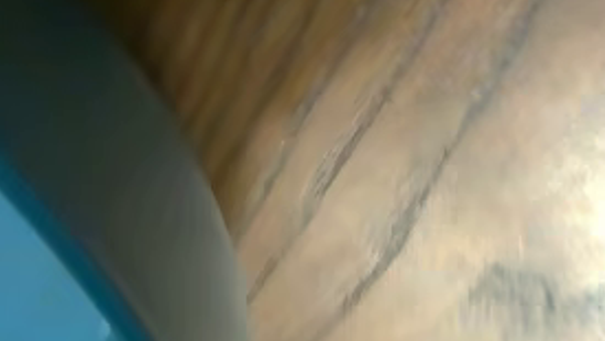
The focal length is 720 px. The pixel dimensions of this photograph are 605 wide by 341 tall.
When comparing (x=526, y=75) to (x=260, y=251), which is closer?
(x=526, y=75)

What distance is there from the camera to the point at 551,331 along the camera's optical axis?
0.462 feet

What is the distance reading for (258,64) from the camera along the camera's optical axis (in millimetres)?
123

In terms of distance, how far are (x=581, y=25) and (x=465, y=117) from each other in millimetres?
22

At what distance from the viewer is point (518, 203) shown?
129 mm

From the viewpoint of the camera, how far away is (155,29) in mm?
123

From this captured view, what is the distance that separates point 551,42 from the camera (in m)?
0.12

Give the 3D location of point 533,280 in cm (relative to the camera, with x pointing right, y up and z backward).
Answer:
(4.3, -2.1, -13.6)

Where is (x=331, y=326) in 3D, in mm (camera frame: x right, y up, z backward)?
(6, -32, -146)

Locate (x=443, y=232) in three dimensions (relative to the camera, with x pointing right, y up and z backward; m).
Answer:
(0.026, -0.011, -0.134)

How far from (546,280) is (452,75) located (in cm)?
4.4

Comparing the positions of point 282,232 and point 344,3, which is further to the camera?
point 282,232

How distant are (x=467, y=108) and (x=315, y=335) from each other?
5.7 centimetres

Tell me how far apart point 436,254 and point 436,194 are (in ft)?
0.04

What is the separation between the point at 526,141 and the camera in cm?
12.4

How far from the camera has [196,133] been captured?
0.428 ft

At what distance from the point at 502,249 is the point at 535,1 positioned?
0.04m

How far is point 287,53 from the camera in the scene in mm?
122

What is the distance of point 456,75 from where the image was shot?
12.1cm
